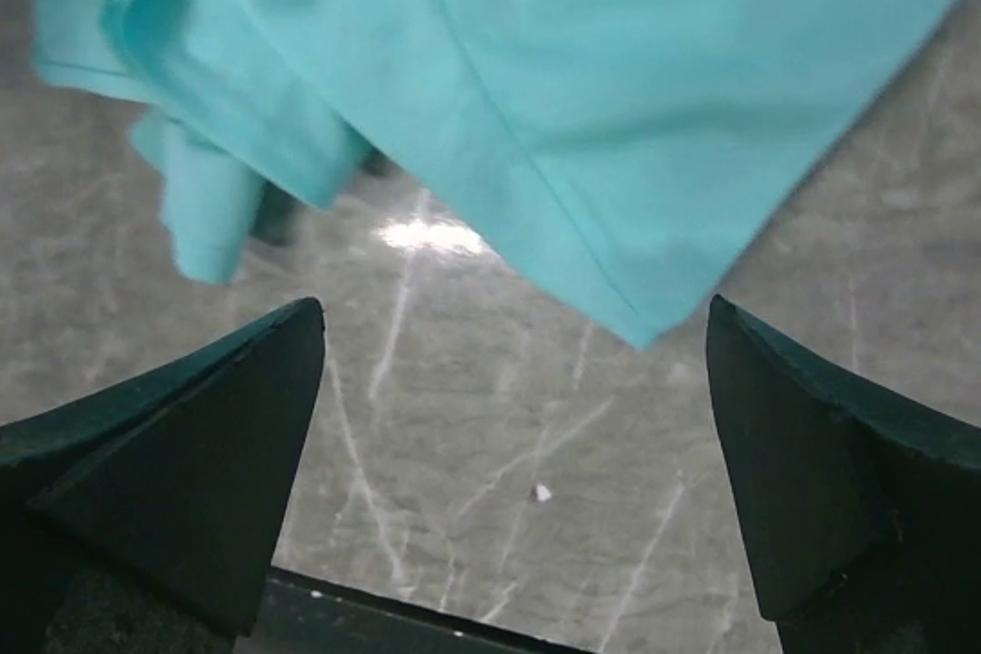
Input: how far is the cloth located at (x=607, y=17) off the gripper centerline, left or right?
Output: right: 2.5cm
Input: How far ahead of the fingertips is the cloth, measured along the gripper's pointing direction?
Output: 9.6cm
